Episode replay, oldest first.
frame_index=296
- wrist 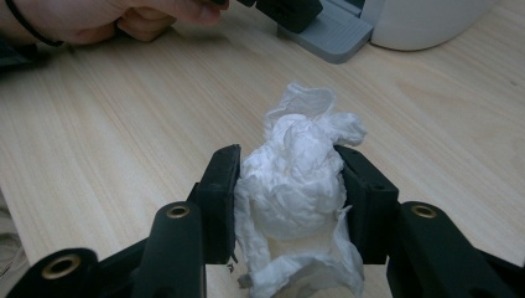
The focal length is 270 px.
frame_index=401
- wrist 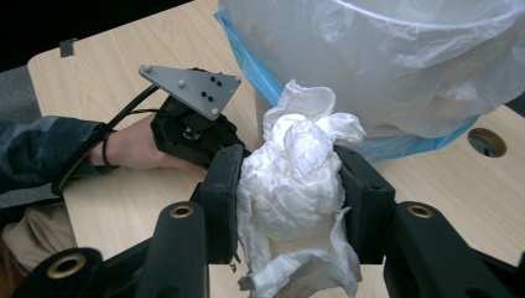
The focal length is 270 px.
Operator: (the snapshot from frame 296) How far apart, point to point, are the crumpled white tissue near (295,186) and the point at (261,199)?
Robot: 1.1cm
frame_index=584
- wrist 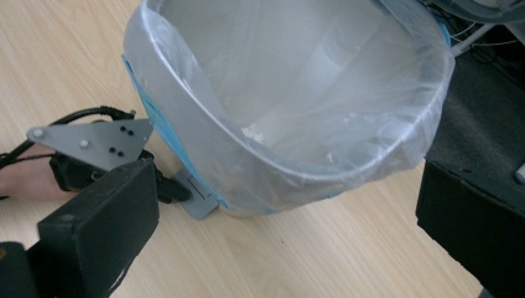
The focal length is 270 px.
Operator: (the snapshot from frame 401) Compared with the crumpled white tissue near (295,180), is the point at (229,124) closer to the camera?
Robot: No
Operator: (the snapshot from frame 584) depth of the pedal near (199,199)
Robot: 34.6cm
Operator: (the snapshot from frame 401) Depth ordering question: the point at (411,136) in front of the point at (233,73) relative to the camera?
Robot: Yes
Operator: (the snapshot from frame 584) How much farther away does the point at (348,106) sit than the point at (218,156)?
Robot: 12.3cm
